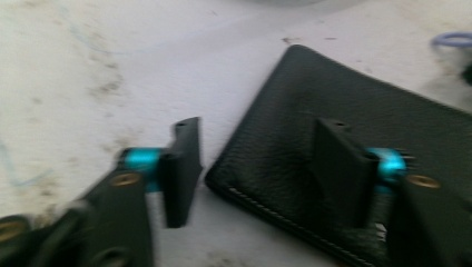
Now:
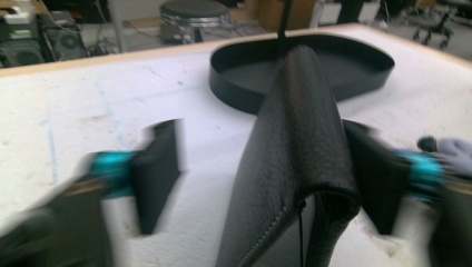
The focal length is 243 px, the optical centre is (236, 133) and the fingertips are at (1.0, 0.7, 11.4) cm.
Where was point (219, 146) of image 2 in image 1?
[220, 36]
